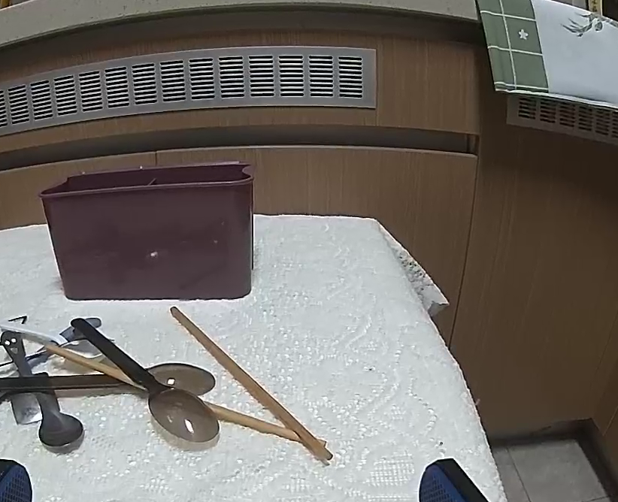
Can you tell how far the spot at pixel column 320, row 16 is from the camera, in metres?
0.544 m
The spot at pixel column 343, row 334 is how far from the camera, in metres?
0.354 m
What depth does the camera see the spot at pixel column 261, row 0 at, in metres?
0.506 m
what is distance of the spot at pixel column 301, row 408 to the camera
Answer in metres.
0.272 m
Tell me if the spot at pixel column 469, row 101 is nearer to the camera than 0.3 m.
no
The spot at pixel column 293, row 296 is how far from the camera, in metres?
0.410 m
